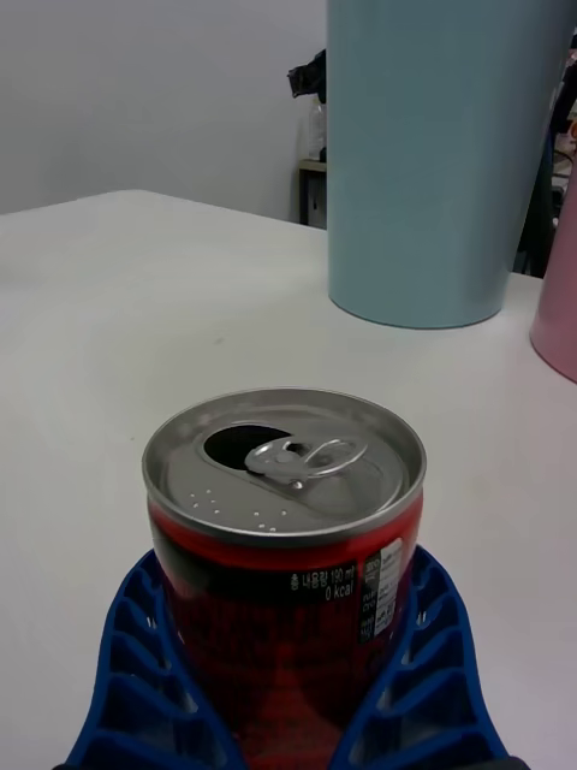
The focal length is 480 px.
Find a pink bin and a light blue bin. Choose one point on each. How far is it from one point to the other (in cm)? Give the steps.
Pink bin: at (553, 332), depth ≈ 29.9 cm
Light blue bin: at (435, 142), depth ≈ 28.3 cm
Difference across the image ≈ 13.9 cm
Depth difference = 29.9 - 28.3 = 1.6 cm
Distance = √(difference across the image² + depth difference²) = √(13.9² + 1.6²) = 14.0 cm
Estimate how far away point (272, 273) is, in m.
0.460
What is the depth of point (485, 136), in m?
0.280
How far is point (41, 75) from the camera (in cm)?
110.2
